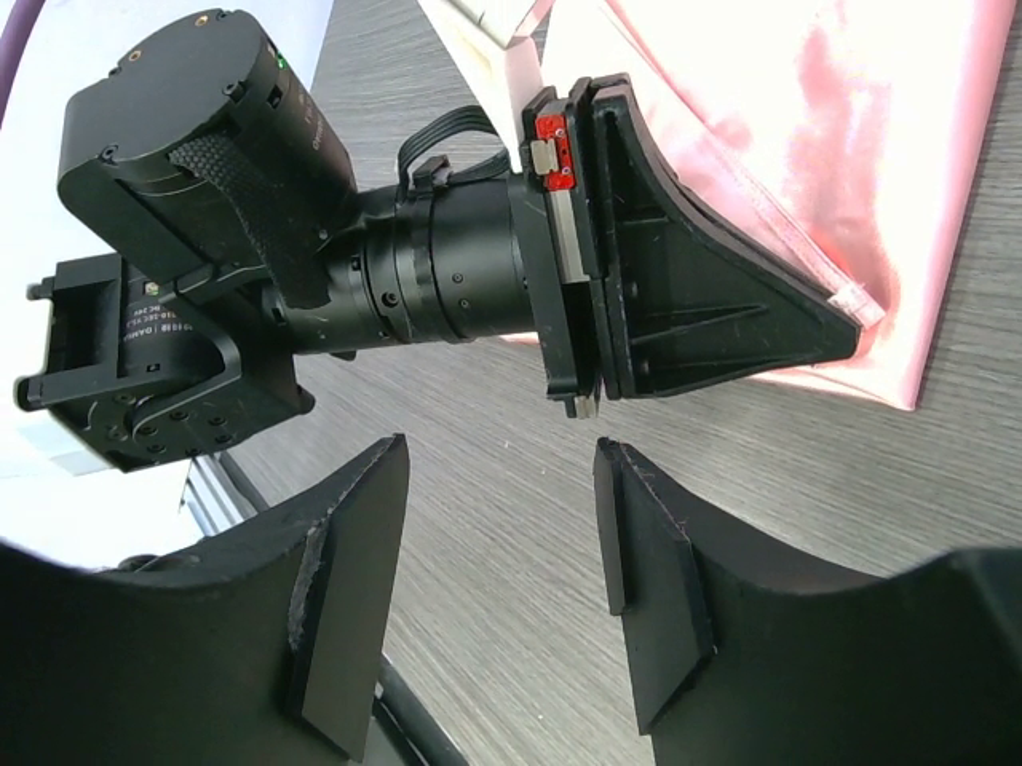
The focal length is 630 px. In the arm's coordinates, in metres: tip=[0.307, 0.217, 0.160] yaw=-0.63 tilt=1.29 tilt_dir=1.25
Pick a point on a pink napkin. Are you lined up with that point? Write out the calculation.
Pink napkin: at (799, 128)
Spot straight below the gripper: (777, 500)
Gap right in the picture ~ 0.032 m
Gap up in the picture ~ 0.150 m
Picture right, in the arm's axes = (cos(yaw), sin(yaw)) = (cos(-0.63), sin(-0.63)) = (0.808, -0.589)
Picture up, in the arm's axes = (-sin(yaw), cos(yaw)) = (0.589, 0.808)
Move = gap right * picture right + gap up * picture up = 0.032 * (0.808, -0.589) + 0.150 * (0.589, 0.808) = (0.114, 0.102) m
Goal = tip + move = (0.307, 0.217) + (0.114, 0.102) = (0.421, 0.319) m
Length of the move = sqrt(0.114**2 + 0.102**2) = 0.153 m
Lined up (within 0.02 m)? 0.153 >= 0.02, so no
